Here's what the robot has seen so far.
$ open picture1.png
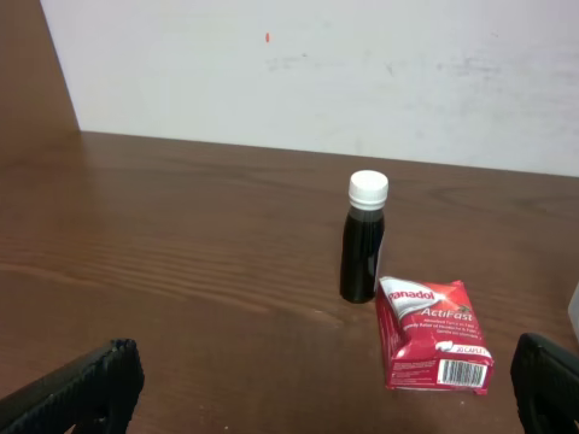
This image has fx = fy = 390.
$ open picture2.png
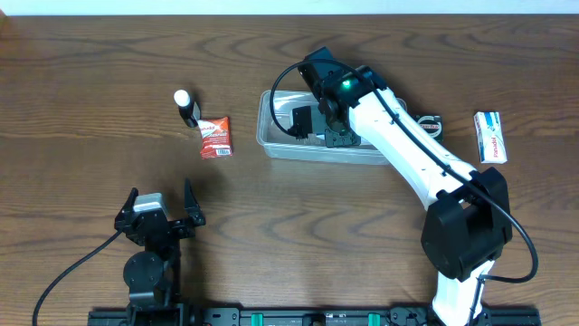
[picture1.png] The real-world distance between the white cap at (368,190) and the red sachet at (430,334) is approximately 11.2 centimetres.
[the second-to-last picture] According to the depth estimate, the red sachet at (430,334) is 26.0 centimetres from the camera.
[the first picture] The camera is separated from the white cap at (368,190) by 29.3 centimetres.
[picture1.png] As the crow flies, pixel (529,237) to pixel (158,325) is 39.2 centimetres.
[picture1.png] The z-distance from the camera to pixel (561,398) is 6.5 centimetres.
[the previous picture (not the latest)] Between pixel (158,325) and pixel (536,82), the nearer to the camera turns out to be pixel (158,325).
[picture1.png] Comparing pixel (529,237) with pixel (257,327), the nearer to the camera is pixel (257,327).
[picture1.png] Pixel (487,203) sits 48.4 centimetres from the camera.
